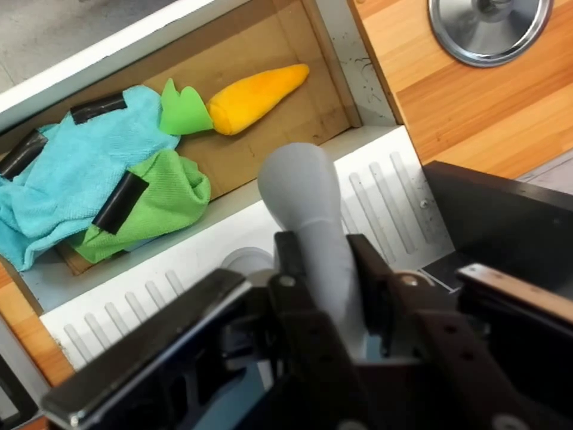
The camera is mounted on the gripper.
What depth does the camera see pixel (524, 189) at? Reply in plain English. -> In camera coordinates, pixel (524, 189) has a depth of 0.263 meters.
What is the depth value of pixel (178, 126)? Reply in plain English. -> Pixel (178, 126) sits 0.388 meters from the camera.
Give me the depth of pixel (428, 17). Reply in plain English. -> Looking through the camera, pixel (428, 17) is about 0.339 meters away.
